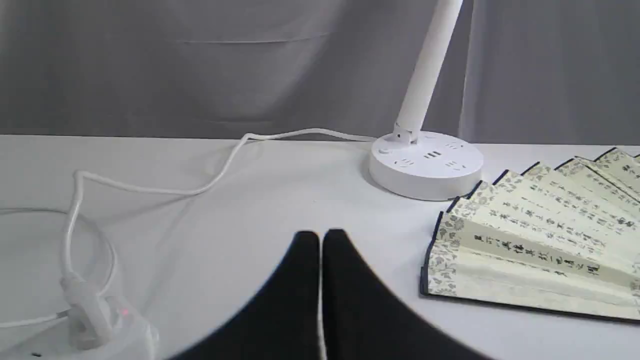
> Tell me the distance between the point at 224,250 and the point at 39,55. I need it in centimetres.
Approx. 130.8 cm.
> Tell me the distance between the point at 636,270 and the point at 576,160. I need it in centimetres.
Approx. 22.3 cm.
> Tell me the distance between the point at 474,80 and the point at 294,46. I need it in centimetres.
Approx. 55.7 cm.
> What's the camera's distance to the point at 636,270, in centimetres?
Approx. 42.0 cm.
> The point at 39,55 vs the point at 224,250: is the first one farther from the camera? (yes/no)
Yes.
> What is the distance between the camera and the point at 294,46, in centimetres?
Approx. 139.2 cm.
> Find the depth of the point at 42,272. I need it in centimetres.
Approx. 42.2 cm.
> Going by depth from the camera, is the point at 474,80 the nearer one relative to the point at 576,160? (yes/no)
No.
